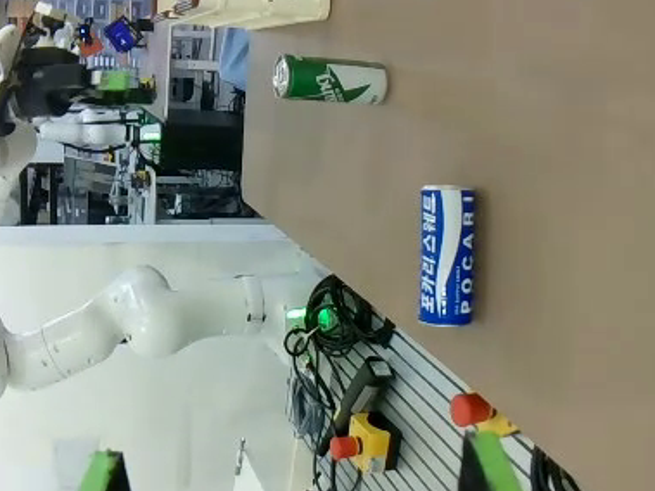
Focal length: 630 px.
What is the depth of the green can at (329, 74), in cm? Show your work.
Physical span ≈ 5.2 cm
Endpoints: (328, 102), (331, 59)
Span in pixels = √((331 − 328)² + (102 − 59)²) = 43 px
Depth = focal length × physical span / span in pixels = 630 × 5.2 / 43 = 76.2 cm
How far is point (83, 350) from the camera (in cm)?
108.2
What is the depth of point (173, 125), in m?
3.036
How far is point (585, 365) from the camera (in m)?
0.444
